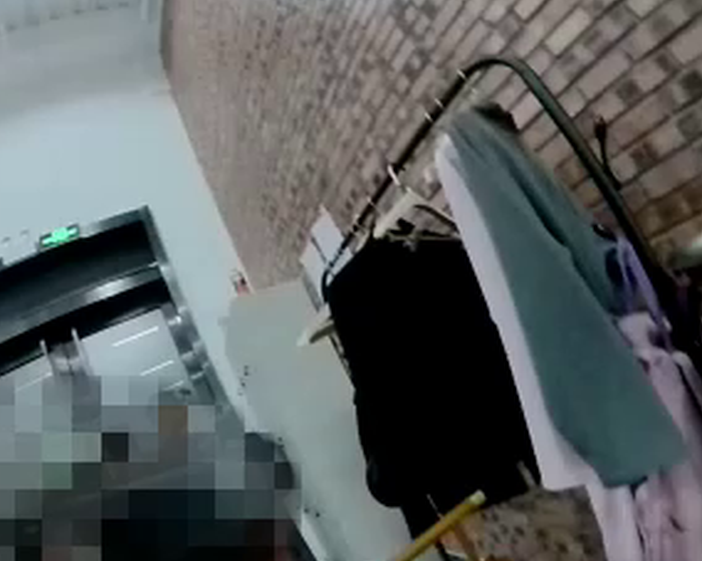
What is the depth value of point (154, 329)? Seen from the camera, point (154, 329) lies at a depth of 2.80 meters.
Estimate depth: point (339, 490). Seen from the camera, point (339, 490) lies at a depth of 1.67 meters.
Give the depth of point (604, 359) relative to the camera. Looking through the camera, point (604, 359) is about 0.34 meters away.
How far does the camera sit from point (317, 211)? Point (317, 211) has a depth from the camera of 1.77 meters.
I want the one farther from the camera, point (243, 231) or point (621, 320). Between point (243, 231) and point (621, 320), the object deeper in the scene is point (243, 231).
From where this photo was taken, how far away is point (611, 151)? In camera coordinates, point (611, 151) has a depth of 0.67 meters.
